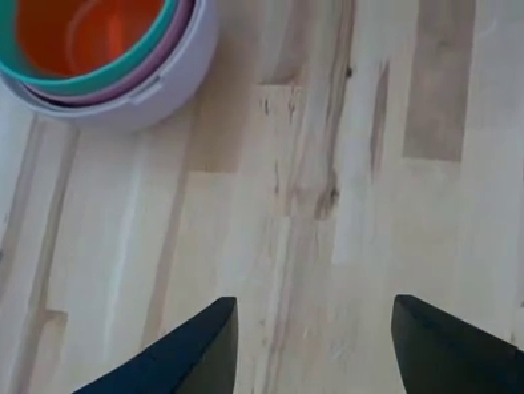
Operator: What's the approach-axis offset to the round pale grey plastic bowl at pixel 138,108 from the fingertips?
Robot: Close to 22.1 centimetres.
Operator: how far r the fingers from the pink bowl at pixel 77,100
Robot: 26.3 centimetres, roughly.
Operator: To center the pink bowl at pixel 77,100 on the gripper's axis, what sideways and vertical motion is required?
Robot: It's 14.2 centimetres to the left and 4.8 centimetres up.
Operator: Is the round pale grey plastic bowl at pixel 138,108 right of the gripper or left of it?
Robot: The answer is left.
